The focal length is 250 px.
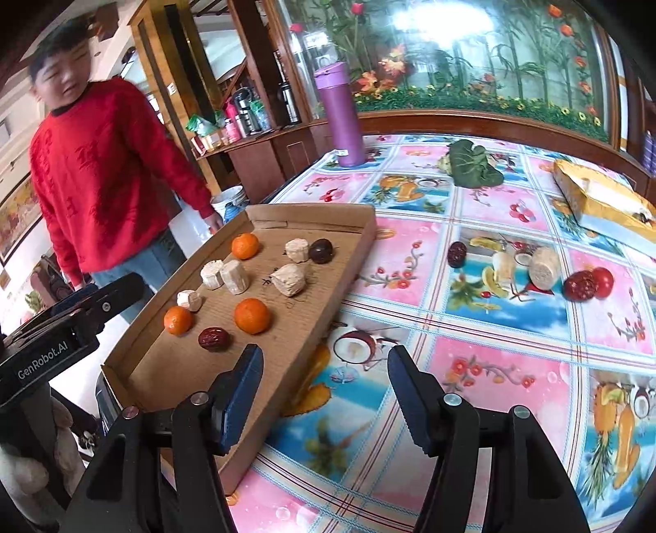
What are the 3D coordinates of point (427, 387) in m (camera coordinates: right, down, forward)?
(0.038, 0.038, 0.080)

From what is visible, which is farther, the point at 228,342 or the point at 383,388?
the point at 228,342

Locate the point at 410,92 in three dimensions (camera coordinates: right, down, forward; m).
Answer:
(0.440, -0.975, 0.961)

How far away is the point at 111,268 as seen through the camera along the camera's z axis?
1.662ft

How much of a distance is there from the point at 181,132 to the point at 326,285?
2.24 meters

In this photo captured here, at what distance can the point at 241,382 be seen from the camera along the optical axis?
8.6cm

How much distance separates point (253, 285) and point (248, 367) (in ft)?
0.59

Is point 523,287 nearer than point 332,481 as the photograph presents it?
No

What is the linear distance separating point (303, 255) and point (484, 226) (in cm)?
21.4

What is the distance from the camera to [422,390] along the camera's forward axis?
0.260ft

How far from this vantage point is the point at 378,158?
479 mm

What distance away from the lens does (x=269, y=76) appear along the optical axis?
115.9 cm

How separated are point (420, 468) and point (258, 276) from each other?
0.24 meters

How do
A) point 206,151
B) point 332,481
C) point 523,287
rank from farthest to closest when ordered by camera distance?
point 206,151 → point 523,287 → point 332,481

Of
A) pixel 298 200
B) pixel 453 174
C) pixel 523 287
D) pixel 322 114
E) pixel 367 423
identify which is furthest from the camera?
pixel 322 114

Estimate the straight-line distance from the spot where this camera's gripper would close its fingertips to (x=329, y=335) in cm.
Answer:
7.6

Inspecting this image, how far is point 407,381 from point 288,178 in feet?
5.21

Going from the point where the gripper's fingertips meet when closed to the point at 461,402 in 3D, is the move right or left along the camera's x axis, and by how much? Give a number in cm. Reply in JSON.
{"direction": "right", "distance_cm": 4.5}

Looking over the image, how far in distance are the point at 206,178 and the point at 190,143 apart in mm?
364

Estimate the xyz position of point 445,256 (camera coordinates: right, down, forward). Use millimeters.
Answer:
(122, -26, 234)

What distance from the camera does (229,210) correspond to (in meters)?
1.64

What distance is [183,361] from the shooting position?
0.22 metres

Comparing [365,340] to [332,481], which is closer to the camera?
[332,481]

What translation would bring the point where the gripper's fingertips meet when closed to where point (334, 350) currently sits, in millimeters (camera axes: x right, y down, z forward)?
(7, 17, 64)

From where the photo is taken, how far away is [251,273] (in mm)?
285

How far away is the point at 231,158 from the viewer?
4.980 feet

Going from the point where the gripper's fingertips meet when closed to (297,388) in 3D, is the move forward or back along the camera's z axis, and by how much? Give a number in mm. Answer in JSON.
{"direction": "forward", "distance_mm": 47}
